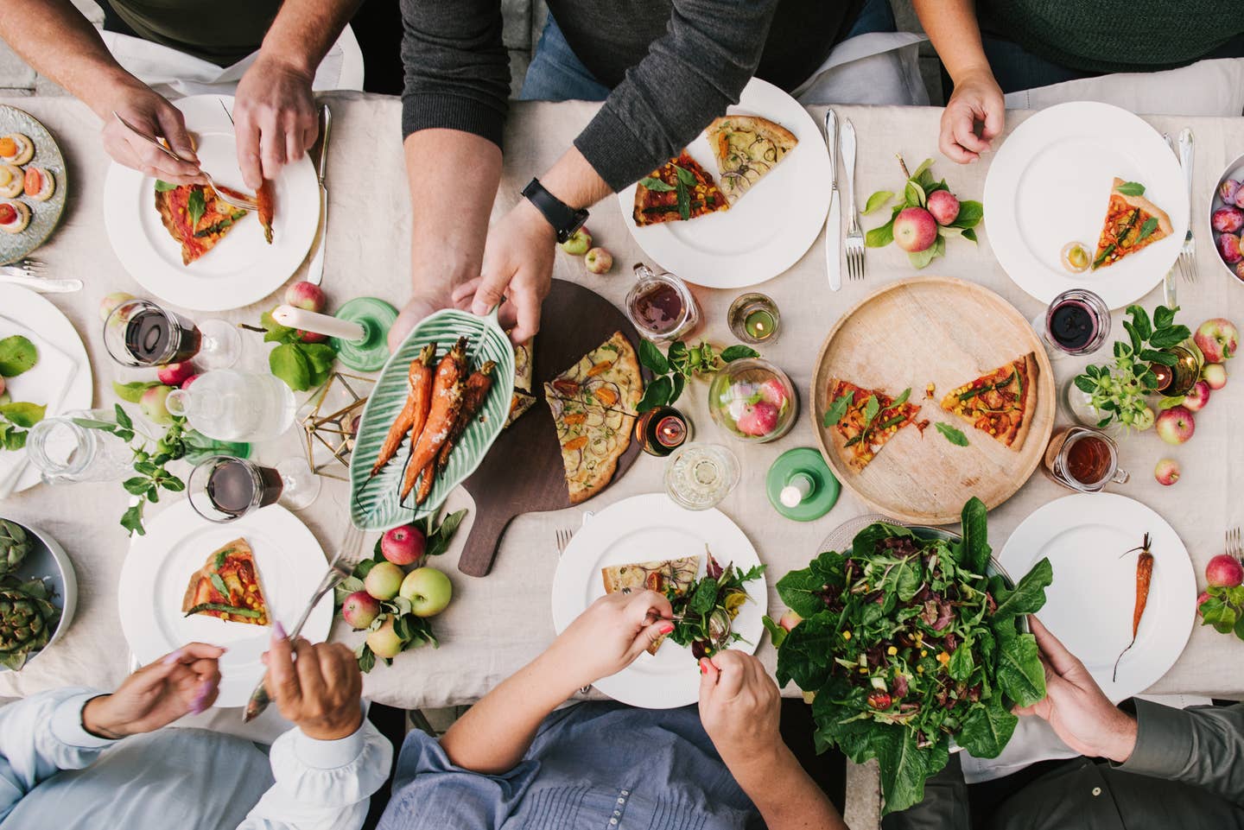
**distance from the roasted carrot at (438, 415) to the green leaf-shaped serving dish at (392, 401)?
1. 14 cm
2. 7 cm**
2

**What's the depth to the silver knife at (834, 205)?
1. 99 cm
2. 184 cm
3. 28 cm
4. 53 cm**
1

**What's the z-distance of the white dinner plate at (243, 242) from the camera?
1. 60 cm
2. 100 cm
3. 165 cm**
2

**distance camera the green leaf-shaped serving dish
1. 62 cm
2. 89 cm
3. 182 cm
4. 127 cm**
2

